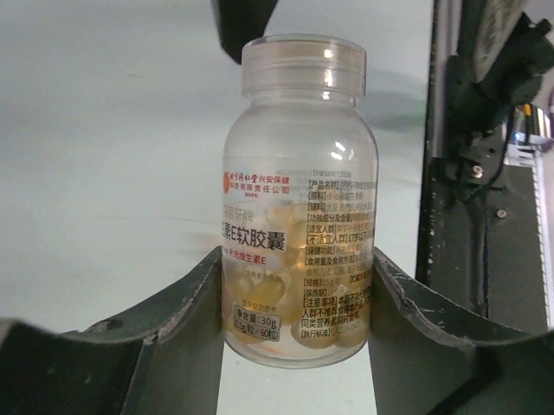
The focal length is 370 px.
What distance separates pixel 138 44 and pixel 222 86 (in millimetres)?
145

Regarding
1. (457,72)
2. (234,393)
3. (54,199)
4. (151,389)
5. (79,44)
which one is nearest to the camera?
(151,389)

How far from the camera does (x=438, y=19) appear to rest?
1.765 feet

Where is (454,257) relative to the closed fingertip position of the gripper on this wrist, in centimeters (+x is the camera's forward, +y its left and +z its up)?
(23.1, -17.9, -3.4)

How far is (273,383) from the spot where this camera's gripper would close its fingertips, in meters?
0.241

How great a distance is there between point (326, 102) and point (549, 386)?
0.274ft

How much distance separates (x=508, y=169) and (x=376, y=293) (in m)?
0.401

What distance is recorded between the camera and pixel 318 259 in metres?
0.103

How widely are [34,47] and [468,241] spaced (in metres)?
0.625

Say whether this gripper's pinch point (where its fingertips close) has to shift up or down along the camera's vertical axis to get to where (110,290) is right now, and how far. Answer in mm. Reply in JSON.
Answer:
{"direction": "down", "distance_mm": 65}

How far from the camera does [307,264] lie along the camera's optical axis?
0.103 metres

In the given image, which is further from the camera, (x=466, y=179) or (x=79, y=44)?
(x=79, y=44)

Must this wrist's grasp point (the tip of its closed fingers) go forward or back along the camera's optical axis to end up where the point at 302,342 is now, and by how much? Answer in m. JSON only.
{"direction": "back", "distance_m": 0.044}

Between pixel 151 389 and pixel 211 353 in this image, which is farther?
pixel 211 353

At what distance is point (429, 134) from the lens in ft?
1.487

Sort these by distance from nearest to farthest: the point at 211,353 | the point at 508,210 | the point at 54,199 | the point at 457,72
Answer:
the point at 211,353 → the point at 508,210 → the point at 54,199 → the point at 457,72

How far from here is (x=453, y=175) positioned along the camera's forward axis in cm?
41.4

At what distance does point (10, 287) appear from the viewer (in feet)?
1.296

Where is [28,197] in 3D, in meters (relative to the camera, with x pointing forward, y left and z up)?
(0.439, 0.279, 0.011)

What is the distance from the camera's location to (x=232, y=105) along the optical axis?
18.99 inches

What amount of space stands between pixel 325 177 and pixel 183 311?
4.9cm

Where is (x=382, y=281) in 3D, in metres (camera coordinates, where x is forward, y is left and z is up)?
(0.104, -0.030, -0.021)

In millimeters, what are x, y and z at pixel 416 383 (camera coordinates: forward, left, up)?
(71, -28, -35)

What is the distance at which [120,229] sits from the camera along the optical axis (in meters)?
0.416

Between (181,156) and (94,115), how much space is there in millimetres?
132

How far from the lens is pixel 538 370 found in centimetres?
3.8
